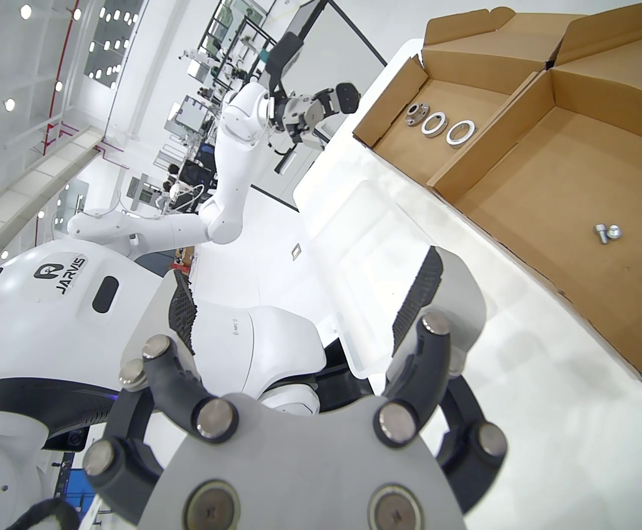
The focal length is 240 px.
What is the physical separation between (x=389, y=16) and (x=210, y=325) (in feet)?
10.657

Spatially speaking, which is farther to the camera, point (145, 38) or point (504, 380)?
point (145, 38)

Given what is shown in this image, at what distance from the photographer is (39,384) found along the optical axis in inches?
10.67

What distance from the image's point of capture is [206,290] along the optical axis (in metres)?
3.931

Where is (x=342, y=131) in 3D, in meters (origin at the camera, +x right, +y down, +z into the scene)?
(0.120, -0.413, 0.782)

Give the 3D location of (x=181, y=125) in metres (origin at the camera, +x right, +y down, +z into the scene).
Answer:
(-2.733, -2.880, 5.237)

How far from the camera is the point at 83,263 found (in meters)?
0.354

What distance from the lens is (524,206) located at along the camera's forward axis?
31.0cm

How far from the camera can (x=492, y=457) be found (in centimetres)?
5.2

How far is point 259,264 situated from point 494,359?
265.2 centimetres

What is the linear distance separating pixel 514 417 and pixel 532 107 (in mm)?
413

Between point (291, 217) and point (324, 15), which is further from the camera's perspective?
point (291, 217)

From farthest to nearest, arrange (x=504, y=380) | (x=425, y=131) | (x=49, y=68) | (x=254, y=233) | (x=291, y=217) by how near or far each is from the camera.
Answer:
(x=49, y=68) > (x=254, y=233) > (x=291, y=217) > (x=425, y=131) > (x=504, y=380)

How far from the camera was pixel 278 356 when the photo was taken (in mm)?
490

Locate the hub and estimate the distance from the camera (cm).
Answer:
(415, 114), 53.5 cm

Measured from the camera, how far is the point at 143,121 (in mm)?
5450

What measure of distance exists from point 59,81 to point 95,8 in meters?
1.596

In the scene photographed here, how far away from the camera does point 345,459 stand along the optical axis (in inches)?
2.01

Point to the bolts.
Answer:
[615, 232]

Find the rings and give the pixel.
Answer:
(433, 124)
